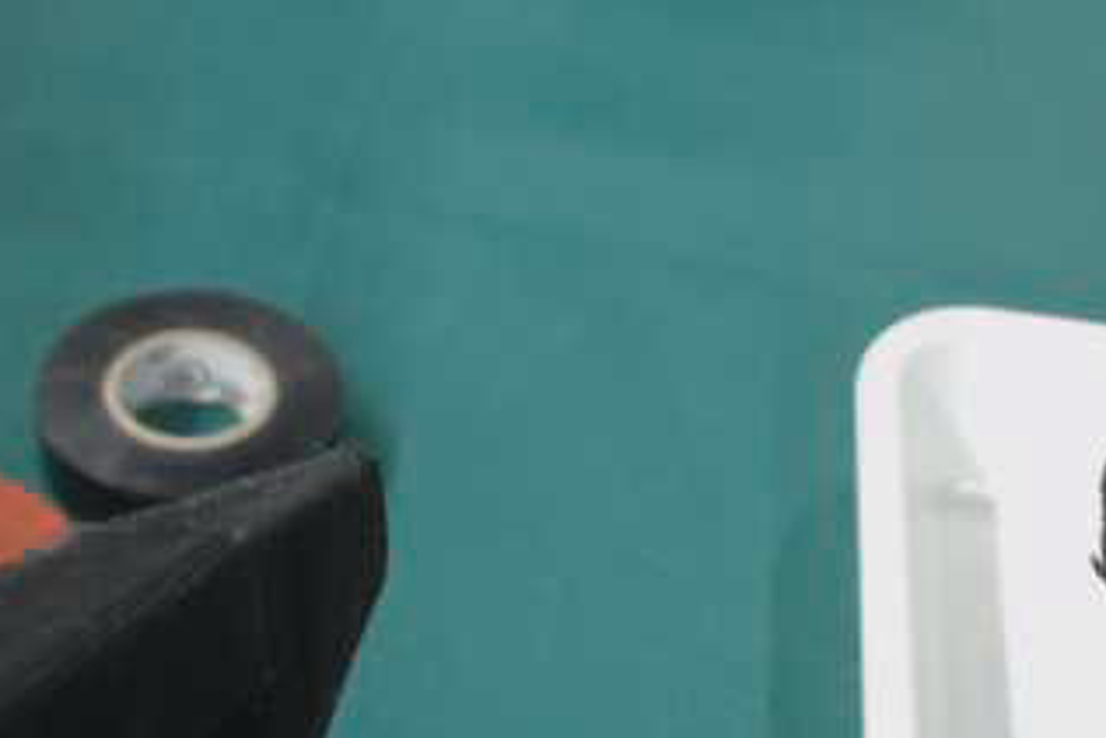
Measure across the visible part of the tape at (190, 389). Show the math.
Physical span ~ 6.3 cm
Edge pixels: (40, 426), (329, 354)
Span in the image = sqrt((329 - 40)**2 + (426 - 354)**2) = 298 px
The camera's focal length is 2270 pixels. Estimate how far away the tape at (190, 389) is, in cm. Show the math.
Distance from the camera = focal length * physical span / span in the image = 2270 * 6.3 / 298 = 48.0 cm
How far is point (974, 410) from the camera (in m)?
0.52
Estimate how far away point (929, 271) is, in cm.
58.1
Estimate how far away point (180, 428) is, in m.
0.49
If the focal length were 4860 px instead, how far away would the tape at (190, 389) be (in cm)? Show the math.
Distance from the camera = focal length * physical span / span in the image = 4860 * 6.3 / 298 = 102.7 cm
